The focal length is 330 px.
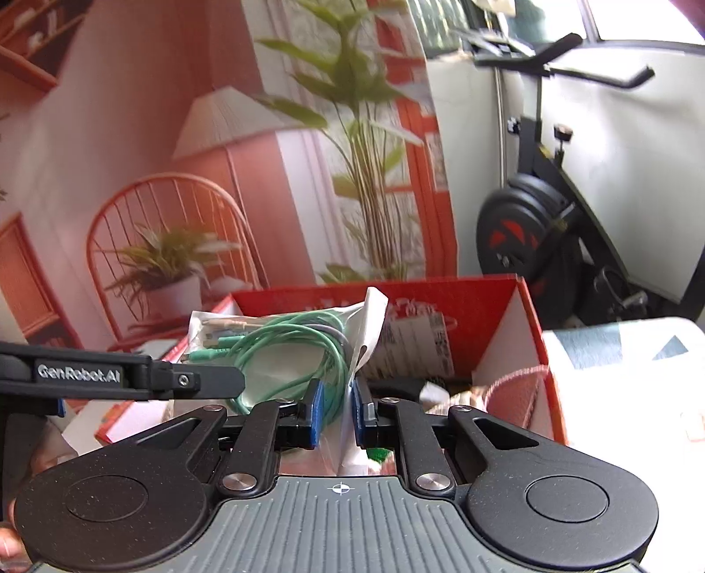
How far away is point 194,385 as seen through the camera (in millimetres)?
147

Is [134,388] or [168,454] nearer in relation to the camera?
[168,454]

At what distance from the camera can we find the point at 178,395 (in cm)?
13.6

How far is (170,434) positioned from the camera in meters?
0.075

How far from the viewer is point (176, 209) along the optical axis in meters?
0.633

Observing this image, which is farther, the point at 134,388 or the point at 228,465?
the point at 134,388

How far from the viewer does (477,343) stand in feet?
0.968

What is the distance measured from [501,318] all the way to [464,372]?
7.2cm

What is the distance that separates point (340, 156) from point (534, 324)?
0.601 metres

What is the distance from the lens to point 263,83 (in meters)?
0.560

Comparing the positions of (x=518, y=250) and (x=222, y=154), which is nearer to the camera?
(x=222, y=154)

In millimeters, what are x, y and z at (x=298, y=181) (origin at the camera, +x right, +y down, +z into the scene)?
(-85, -276, 678)

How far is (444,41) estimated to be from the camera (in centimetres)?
100.8

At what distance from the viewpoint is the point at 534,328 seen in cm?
19.9

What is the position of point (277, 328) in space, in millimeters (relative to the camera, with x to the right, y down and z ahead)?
(-33, 11, 178)

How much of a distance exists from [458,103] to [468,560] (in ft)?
4.249

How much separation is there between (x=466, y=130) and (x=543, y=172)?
1.454 feet
